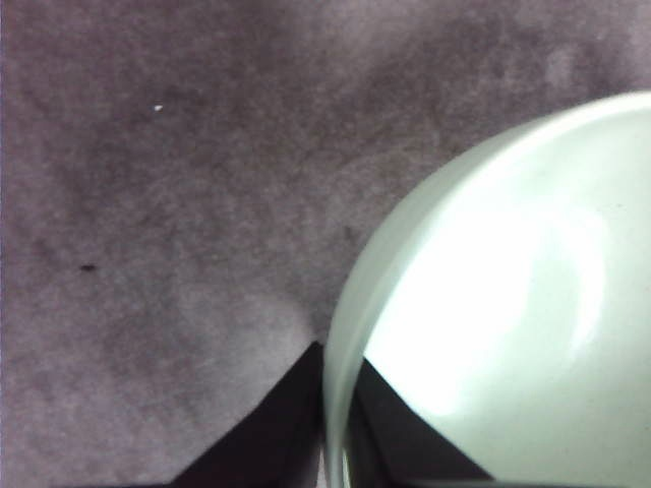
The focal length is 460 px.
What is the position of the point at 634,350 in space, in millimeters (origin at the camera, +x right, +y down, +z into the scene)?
(96, 34, 148)

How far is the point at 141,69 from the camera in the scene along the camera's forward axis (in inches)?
4.74

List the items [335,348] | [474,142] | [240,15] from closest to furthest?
[335,348]
[240,15]
[474,142]

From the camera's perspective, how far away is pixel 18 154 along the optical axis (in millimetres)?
118

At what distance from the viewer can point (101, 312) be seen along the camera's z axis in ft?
0.428

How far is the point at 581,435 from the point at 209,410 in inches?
4.67

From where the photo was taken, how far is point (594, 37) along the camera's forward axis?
0.147 m

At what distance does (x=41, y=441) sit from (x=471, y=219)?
0.471 feet

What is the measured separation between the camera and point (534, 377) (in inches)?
6.09

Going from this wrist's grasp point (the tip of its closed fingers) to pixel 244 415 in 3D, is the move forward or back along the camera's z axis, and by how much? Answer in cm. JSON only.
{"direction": "forward", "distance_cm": 2.4}

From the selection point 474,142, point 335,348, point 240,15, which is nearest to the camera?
point 335,348

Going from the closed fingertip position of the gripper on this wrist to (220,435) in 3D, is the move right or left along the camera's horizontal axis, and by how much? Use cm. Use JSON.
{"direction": "left", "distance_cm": 3.7}

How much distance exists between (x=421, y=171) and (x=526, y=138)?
5.2cm

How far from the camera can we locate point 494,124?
0.146 meters

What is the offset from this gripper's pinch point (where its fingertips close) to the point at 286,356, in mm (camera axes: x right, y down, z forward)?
(-16, 6, 23)

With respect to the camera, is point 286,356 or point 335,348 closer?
point 335,348

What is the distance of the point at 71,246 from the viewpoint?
12.5cm

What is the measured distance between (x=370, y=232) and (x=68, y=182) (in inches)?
3.35

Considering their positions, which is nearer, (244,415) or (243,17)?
(243,17)

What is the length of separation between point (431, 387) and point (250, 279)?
0.068 metres

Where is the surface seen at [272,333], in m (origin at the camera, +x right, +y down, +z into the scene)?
(-0.019, 0.028, 0.143)

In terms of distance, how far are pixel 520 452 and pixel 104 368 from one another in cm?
13.0

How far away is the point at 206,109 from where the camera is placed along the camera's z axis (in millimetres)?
126

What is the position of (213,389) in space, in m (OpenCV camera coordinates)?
(-0.037, 0.045, 0.143)

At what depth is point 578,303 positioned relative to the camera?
0.502 feet

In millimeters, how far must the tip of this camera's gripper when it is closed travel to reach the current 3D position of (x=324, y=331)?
25
